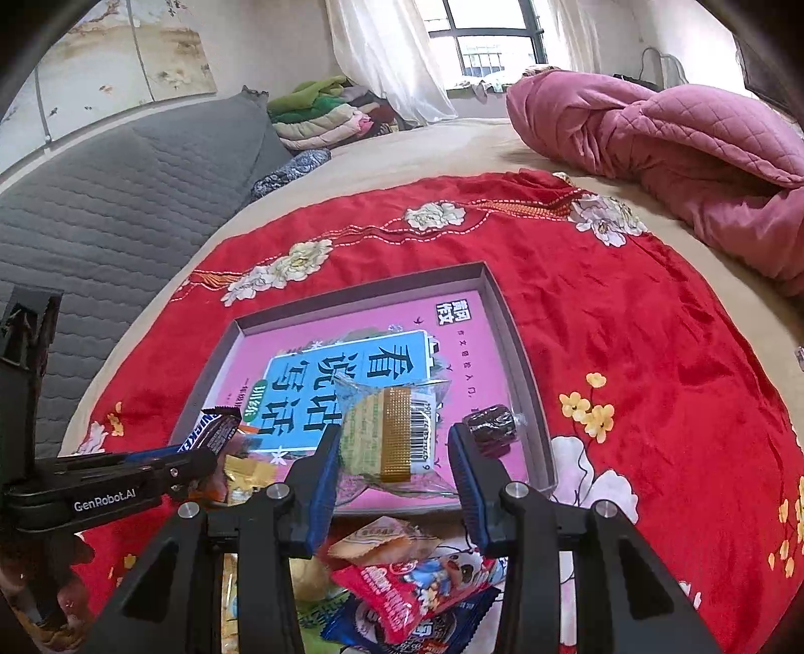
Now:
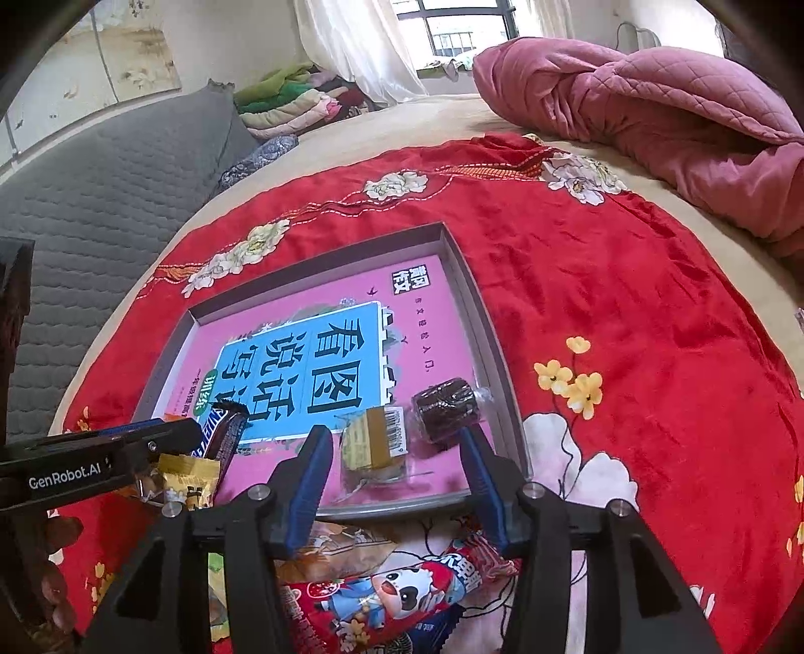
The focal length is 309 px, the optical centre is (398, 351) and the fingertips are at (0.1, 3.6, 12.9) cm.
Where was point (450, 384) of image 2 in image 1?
[494, 409]
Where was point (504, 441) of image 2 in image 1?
[532, 458]
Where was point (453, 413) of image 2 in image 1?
[496, 433]
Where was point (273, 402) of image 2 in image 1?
[328, 415]
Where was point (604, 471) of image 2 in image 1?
[612, 484]
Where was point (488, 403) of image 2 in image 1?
[522, 426]
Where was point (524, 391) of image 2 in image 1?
[550, 417]
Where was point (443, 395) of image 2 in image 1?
[489, 418]
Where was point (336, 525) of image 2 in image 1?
[400, 521]
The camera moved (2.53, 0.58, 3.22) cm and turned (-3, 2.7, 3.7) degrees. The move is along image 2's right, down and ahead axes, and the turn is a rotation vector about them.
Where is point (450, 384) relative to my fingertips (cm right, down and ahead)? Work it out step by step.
Same point in image 1: (494, 409)
Lens distortion: too large to triangulate
Estimated depth ≈ 15.0 cm
Right of the camera = (x - centre x) × depth / focal length = (450 - 398) × 15.0 / 309 = 2.5 cm
Down from the camera = (y - centre y) × depth / focal length = (384 - 351) × 15.0 / 309 = 1.6 cm
From the fingertips = (right, down, depth) - fingertips = (2.5, 1.6, 15.0) - (0.1, 3.6, 12.9) = (2.4, -2.0, 2.1) cm
Would closing now pinch that exact spot? no
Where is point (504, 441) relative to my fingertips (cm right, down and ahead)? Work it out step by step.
Same point in image 1: (532, 458)
Lens distortion: too large to triangulate
Estimated depth ≈ 13.9 cm
Right of the camera ≈ 5.1 cm
Down from the camera ≈ 4.4 cm
From the fingertips = (right, down, depth) - fingertips = (5.1, 4.4, 13.9) - (0.1, 3.6, 12.9) = (5.0, 0.8, 1.0) cm
Would closing now pinch that exact spot? maybe
